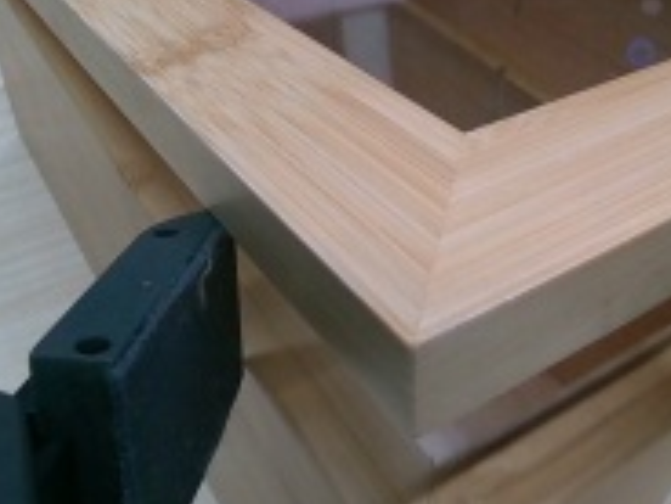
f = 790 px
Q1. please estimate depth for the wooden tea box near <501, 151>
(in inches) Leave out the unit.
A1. 3.2

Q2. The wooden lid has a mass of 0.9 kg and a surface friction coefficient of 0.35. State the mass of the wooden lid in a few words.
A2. 0.9 kg

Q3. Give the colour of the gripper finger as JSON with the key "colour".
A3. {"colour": "black"}

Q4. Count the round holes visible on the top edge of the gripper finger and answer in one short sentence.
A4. There are two round holes visible.

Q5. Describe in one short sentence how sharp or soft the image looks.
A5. The image looks somewhat soft and low in resolution, though the wood grain is still visible.

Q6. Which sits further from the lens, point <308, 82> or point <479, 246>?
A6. point <308, 82>

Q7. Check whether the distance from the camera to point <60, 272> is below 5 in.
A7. No.

